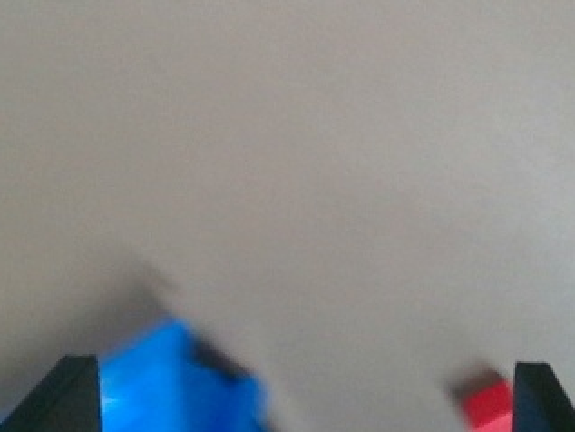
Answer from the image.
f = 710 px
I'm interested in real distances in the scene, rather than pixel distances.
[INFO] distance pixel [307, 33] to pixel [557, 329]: 23.9 cm.
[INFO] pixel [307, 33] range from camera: 37.8 cm.
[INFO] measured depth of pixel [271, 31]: 37.9 cm.
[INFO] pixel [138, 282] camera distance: 44.4 cm.
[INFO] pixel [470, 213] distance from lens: 40.9 cm.
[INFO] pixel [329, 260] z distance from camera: 42.3 cm.
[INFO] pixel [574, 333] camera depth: 43.5 cm.
